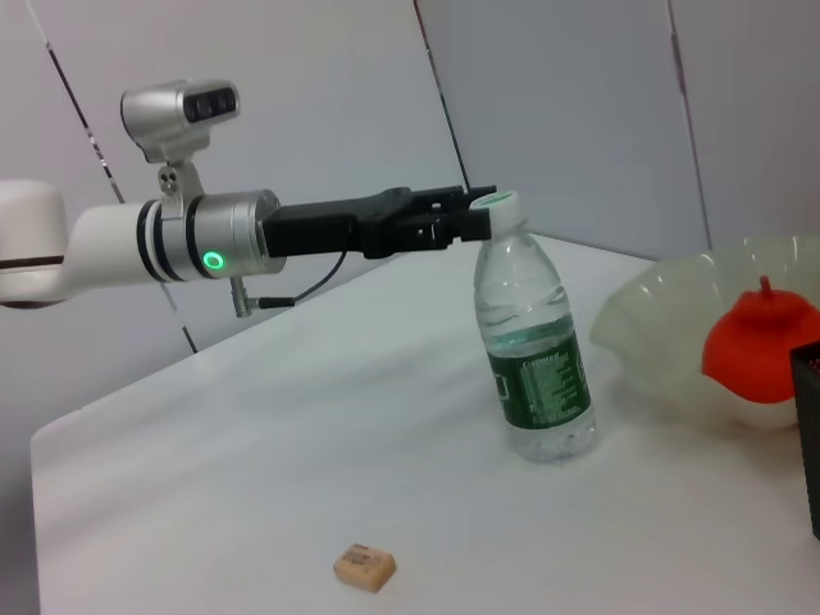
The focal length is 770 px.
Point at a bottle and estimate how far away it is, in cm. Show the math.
Position in the image: (534, 345)
Opposite edges: (493, 195), (559, 457)
Size in pixels = sqrt((559 - 493)^2 + (457 - 195)^2) = 270 px
Real size ≈ 18.2 cm
Distance from the camera = focal length * real size / size in pixels = 770 * 18.2 / 270 = 51.9 cm
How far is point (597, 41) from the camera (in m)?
0.695
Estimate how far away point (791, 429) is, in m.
0.480
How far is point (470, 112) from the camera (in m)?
0.933
